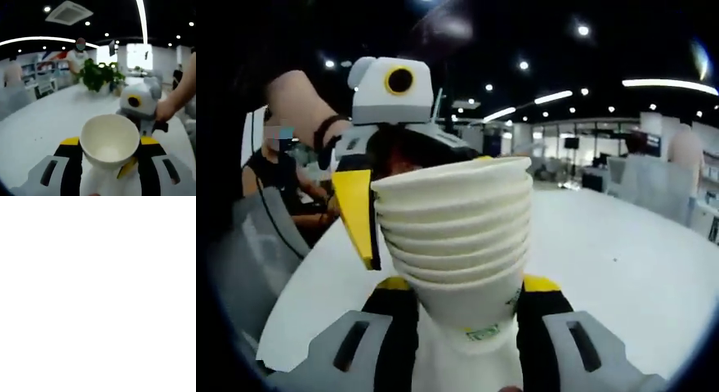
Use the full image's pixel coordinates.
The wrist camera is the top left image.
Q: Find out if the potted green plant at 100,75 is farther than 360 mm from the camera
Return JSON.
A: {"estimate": true}
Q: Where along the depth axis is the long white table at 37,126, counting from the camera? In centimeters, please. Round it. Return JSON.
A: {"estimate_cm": 36}
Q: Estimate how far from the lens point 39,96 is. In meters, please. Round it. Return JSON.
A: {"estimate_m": 2.22}
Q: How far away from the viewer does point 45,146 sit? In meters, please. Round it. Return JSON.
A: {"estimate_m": 0.25}
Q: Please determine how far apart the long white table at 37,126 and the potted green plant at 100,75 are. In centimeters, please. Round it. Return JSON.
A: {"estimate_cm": 52}
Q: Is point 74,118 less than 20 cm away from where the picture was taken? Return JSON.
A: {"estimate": false}
